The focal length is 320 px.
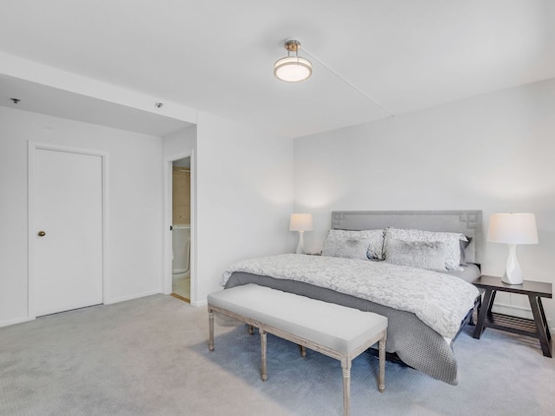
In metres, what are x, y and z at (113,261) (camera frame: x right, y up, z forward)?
(-2.17, -0.71, 4.25)

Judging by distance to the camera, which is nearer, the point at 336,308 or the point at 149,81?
the point at 336,308

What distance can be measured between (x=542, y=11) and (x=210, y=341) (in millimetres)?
3386

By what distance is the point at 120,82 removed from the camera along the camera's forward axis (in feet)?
10.4

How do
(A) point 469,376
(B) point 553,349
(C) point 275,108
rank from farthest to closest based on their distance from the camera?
(C) point 275,108 > (B) point 553,349 > (A) point 469,376

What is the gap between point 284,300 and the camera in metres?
2.51

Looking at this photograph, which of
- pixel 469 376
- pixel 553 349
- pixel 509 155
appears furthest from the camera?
pixel 509 155

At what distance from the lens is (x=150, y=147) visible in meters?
4.60

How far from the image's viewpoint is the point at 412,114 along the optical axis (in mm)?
4016

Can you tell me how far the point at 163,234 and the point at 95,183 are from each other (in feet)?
3.69

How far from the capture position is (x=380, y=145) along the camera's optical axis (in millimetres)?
4325

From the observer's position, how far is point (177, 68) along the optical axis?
2.85 meters

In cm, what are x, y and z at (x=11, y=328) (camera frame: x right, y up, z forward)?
(-271, -123, 327)

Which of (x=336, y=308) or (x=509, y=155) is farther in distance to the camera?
(x=509, y=155)

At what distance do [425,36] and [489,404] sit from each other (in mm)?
2493

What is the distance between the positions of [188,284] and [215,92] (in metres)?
3.23

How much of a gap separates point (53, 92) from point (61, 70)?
24 centimetres

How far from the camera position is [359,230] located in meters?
4.34

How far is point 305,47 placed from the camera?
248cm

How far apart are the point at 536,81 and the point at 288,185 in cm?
335

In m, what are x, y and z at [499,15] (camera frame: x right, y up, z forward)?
(1.44, 1.25, 2.05)

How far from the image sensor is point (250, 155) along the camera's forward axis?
4.70m

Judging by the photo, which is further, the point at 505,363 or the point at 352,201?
the point at 352,201
